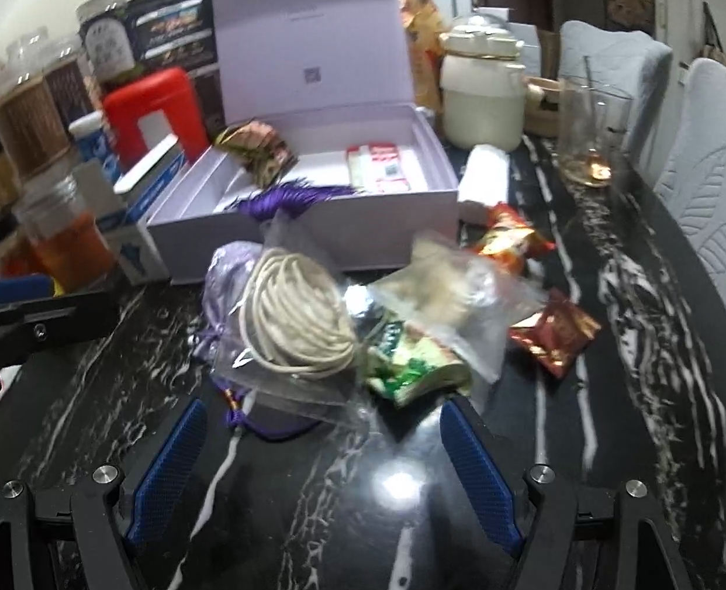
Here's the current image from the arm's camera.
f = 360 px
[request] Say the depth of the green wrapper at pixel x=410, y=362.
[reply] 16.9 centimetres
[request] the depth at the lavender drawstring sachet at pixel x=230, y=275?
[reply] 19.3 centimetres
[request] How far do you reckon the lavender drawstring sachet at pixel x=230, y=275 is from the green wrapper at pixel x=410, y=362?
[reply] 11.0 centimetres
[request] For this photo, is the surface at x=441, y=93 or the surface at x=257, y=561 closer to the camera?
[reply] the surface at x=257, y=561
[request] Verify: the surface at x=416, y=440 has smaller depth from the camera than the surface at x=404, y=242. (Y/N)
[reply] Y
[request] For this image, is the camera closer to the surface at x=120, y=276 or not, when compared with the surface at x=200, y=124? (Y/N)
[reply] Y
